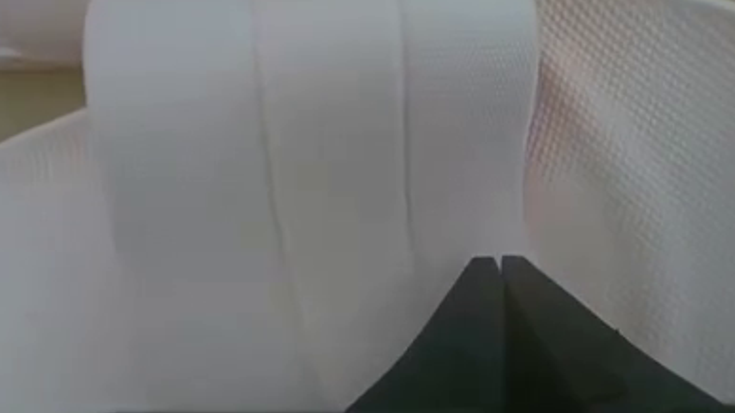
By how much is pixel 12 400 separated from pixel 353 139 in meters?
0.110

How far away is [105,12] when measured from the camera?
0.121 metres

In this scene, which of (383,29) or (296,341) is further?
(296,341)

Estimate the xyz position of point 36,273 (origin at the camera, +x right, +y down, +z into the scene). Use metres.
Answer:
(-0.078, 0.016, 0.160)

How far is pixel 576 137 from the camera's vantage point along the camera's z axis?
0.131m

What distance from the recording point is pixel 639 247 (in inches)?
5.27

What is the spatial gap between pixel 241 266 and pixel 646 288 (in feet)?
0.293

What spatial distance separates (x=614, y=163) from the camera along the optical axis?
0.131m

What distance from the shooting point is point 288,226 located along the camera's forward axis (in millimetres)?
131

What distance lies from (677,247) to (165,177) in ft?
0.358

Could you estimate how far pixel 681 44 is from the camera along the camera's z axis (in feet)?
0.387

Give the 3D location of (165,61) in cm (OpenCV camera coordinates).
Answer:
(-3.7, -2.7, 11.9)

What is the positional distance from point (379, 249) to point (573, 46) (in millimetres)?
60

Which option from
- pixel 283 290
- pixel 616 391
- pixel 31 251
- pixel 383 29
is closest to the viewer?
pixel 616 391

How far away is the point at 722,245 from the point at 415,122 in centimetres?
7.4

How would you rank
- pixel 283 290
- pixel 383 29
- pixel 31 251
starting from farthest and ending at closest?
pixel 31 251, pixel 283 290, pixel 383 29

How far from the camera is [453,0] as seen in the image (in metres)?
0.117

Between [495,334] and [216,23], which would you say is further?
[216,23]

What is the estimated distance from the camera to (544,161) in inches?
5.33

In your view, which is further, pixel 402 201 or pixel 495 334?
pixel 402 201

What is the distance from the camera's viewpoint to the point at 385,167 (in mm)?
126

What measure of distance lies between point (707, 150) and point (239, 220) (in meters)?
0.100

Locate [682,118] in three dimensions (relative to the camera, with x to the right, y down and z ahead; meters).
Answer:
(0.067, -0.019, 0.124)
